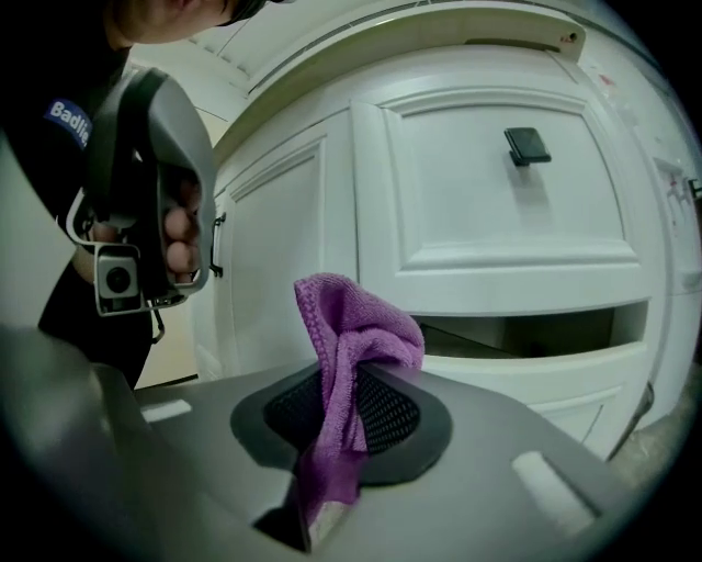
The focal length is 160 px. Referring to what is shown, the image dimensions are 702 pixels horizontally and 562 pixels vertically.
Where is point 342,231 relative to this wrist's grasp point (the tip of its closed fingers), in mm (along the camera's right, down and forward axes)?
(1, -94, 35)

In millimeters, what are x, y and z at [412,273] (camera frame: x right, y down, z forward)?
(45, -3, 112)

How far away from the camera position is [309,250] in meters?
0.17

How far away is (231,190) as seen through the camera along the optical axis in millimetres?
258

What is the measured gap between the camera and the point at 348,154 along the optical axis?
0.14 m

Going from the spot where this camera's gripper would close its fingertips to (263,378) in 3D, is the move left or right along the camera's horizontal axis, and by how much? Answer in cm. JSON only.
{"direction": "left", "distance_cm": 3.5}

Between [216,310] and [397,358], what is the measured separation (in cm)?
36.7

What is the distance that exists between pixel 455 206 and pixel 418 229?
0.108 feet

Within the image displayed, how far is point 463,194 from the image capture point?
0.10 metres

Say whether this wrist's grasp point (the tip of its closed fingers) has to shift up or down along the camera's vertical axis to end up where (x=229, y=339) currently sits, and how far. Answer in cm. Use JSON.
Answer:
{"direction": "down", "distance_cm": 6.5}

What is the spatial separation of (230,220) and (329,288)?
0.935 feet

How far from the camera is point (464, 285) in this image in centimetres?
9.6

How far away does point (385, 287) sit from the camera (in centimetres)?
12.1

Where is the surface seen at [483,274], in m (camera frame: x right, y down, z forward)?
(0.087, -0.002, 0.090)

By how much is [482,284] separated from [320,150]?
0.20 meters

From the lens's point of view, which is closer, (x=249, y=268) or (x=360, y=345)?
(x=360, y=345)

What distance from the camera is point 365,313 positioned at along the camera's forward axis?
9.7 centimetres

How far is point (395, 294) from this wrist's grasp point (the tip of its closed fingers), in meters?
0.06

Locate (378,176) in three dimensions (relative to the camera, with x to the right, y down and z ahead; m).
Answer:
(0.024, -0.083, 0.121)

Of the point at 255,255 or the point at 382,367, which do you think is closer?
the point at 382,367

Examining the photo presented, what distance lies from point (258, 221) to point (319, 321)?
200 mm

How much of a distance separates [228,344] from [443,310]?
0.36 metres

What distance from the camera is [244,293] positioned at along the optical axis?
0.770 feet

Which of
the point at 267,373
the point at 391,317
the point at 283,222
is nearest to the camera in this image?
the point at 267,373

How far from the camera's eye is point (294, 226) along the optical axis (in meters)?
0.18

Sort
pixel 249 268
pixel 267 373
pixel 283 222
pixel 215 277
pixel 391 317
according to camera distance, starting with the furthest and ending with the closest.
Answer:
pixel 215 277 > pixel 249 268 > pixel 283 222 > pixel 391 317 > pixel 267 373

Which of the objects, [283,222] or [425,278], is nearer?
[425,278]
